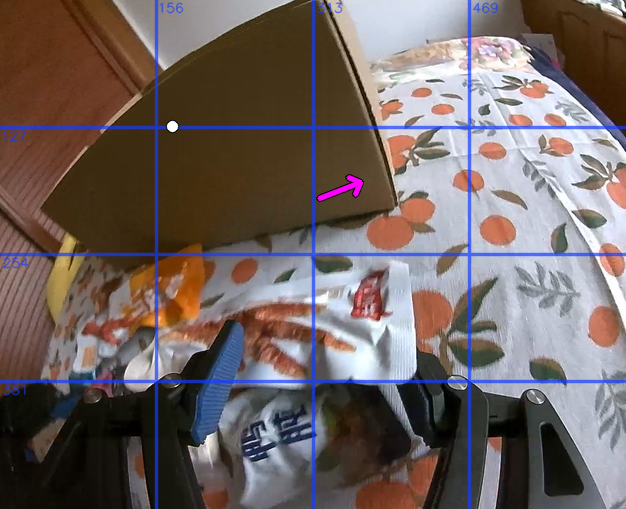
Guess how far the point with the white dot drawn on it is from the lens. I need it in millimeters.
120 mm.
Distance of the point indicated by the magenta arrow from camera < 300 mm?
Yes.
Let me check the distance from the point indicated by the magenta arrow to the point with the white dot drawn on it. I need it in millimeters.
103 mm.
